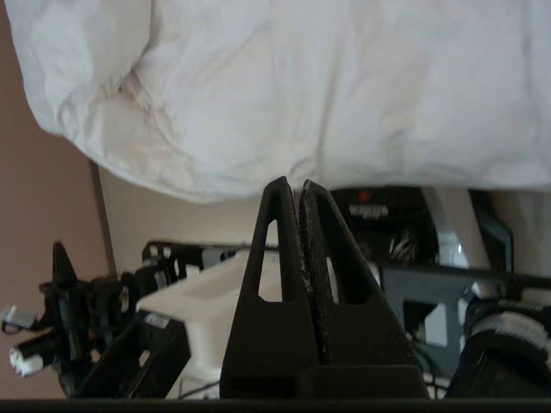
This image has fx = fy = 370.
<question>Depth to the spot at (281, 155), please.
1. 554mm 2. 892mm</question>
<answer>1.</answer>
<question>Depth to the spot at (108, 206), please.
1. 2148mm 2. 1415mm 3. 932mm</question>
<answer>1.</answer>
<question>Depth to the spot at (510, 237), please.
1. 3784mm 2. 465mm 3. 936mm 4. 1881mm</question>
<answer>3.</answer>
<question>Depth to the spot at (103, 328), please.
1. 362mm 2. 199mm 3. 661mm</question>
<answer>3.</answer>
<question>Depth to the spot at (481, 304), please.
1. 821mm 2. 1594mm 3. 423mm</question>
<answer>3.</answer>
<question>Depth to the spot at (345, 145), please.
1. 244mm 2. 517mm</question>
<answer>2.</answer>
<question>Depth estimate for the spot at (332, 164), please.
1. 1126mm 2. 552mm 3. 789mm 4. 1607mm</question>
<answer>2.</answer>
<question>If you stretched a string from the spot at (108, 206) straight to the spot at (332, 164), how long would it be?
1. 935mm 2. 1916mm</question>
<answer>2.</answer>
